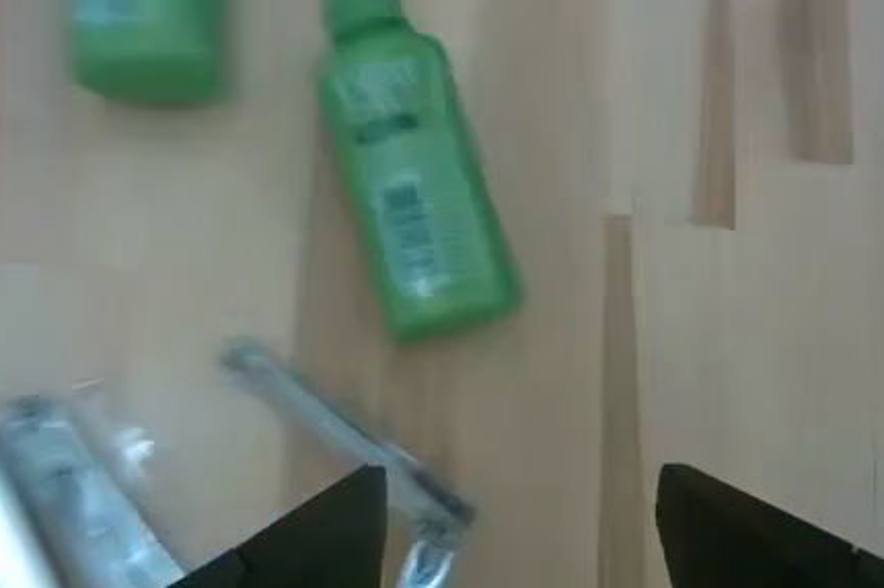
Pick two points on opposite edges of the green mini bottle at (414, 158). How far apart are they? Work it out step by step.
Real size ~ 3.4 cm
Edges: (347, 179), (471, 141)
Apparent size = sqrt((471 - 347)**2 + (179 - 141)**2) = 130 px
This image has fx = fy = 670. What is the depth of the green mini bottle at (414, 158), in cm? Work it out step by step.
Distance from the camera = focal length * real size / apparent size = 670 * 3.4 / 130 = 17.5 cm
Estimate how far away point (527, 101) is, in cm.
20.6
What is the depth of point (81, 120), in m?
0.184
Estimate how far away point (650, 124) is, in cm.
21.2
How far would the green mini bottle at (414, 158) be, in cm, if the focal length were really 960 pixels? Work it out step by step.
Distance from the camera = focal length * real size / apparent size = 960 * 3.4 / 130 = 25.1 cm
